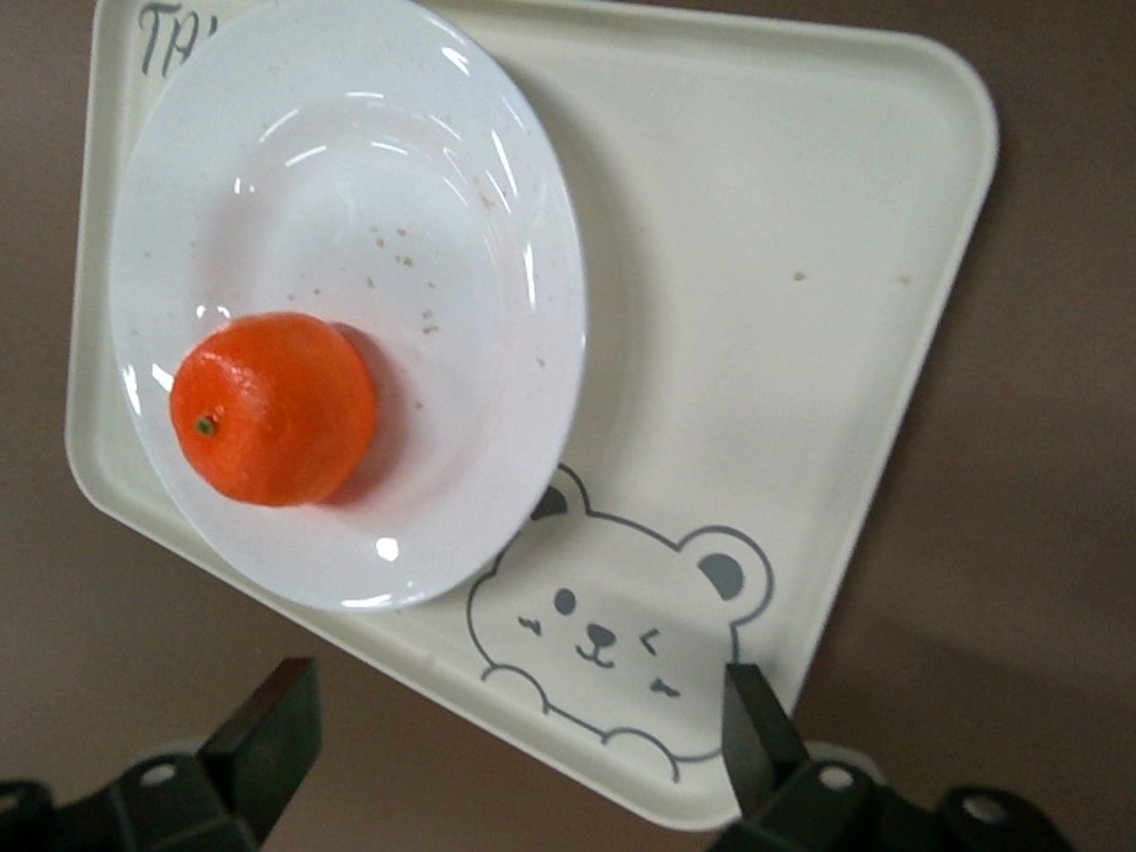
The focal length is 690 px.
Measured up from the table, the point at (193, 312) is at 0.017 meters.
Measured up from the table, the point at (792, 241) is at 0.000 meters.
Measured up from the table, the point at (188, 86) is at 0.024 meters.
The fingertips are 0.096 meters off the table.
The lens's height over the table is 0.233 meters.
